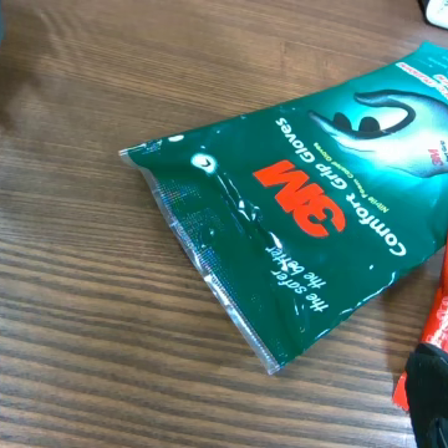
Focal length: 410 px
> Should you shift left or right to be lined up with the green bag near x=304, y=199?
right
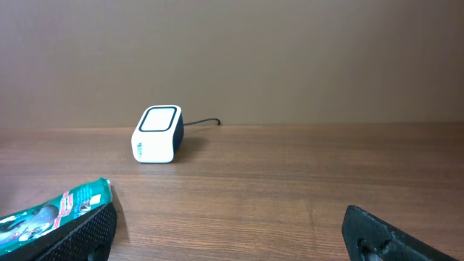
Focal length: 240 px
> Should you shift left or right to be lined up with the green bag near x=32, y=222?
left
